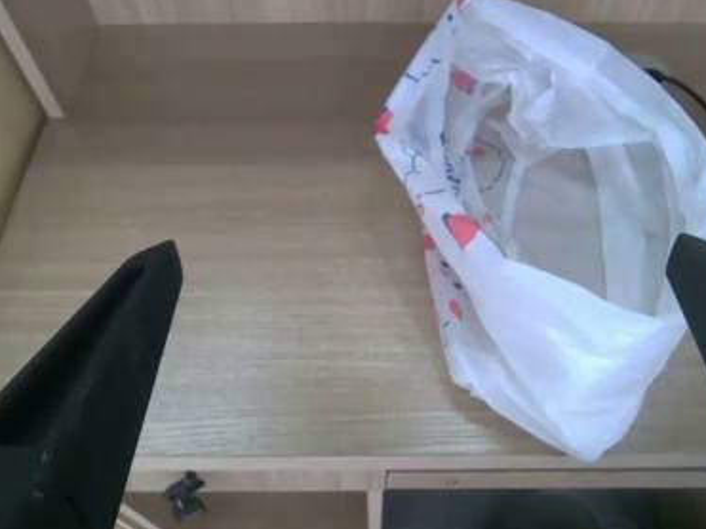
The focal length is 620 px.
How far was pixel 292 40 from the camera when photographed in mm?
667

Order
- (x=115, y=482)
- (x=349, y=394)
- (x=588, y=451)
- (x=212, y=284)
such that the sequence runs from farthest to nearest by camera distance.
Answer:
(x=212, y=284) > (x=349, y=394) > (x=588, y=451) > (x=115, y=482)

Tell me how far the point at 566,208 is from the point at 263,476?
33.9cm

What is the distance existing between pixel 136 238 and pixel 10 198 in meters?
0.136

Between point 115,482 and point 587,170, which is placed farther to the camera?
point 587,170

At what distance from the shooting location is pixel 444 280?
466 mm

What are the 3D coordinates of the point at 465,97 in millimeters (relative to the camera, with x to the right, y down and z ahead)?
(99, -143, 550)

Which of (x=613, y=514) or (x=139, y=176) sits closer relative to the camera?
(x=139, y=176)

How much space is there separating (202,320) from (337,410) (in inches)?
4.92

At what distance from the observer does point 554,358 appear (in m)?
0.358

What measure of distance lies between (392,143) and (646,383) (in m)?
0.238

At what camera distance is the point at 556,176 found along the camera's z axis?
1.797 ft

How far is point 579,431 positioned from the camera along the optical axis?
1.249ft

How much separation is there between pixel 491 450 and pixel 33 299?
1.179 ft

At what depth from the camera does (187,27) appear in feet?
2.227

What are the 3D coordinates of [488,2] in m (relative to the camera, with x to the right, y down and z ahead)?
(0.107, -0.205, 0.500)

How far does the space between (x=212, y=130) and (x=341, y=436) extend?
0.317 m

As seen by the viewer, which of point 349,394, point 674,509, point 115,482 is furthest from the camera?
point 674,509

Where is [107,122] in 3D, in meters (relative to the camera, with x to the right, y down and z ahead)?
(-0.228, -0.132, 0.598)

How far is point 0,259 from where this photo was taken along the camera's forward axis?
51.1cm

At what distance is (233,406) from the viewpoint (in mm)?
436

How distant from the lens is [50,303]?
48.4 cm

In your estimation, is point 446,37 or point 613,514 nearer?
point 446,37
